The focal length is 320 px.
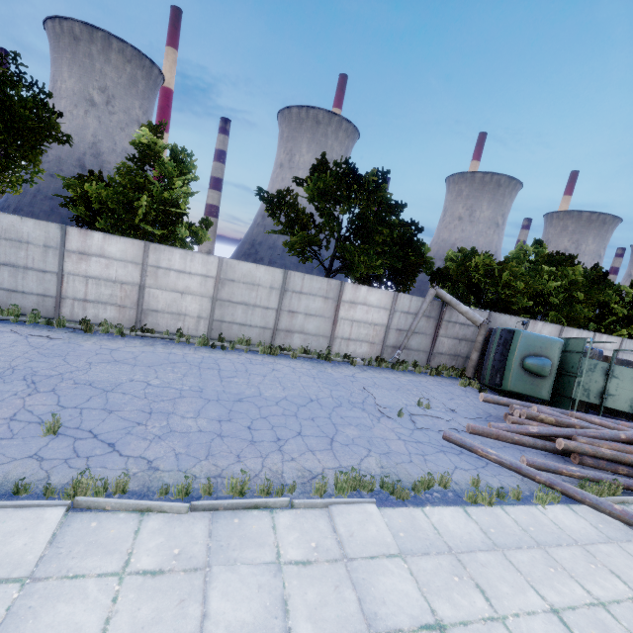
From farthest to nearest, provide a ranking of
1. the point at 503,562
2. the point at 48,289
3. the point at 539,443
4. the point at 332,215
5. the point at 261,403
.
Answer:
1. the point at 332,215
2. the point at 48,289
3. the point at 539,443
4. the point at 261,403
5. the point at 503,562

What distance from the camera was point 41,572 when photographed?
149 inches

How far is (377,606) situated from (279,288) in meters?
11.9

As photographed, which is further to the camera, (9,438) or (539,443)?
(539,443)

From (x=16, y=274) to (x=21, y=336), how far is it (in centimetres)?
332

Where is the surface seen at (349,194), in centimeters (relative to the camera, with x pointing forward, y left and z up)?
(1555, -163, 600)

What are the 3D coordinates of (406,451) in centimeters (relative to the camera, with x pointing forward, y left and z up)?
(830, -235, -354)

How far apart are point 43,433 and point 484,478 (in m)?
9.68

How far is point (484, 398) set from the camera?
1180 cm

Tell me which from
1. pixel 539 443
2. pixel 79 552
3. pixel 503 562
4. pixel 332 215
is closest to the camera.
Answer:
pixel 79 552

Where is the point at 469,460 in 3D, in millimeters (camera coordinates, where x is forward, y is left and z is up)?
(8531, -4119, -3879)

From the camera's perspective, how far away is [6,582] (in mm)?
3625

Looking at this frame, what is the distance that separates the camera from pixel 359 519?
556 cm

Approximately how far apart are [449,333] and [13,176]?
73.6 feet

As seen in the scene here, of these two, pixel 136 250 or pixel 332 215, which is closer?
pixel 136 250

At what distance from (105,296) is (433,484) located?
13.5 metres

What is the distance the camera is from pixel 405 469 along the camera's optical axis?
24.6 ft

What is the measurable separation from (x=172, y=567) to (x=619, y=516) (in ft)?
30.5

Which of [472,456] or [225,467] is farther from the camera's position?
[472,456]

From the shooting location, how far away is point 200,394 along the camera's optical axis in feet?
29.7

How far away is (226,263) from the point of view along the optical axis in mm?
13836

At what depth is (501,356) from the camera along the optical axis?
49.6 feet

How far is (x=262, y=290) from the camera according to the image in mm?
14453
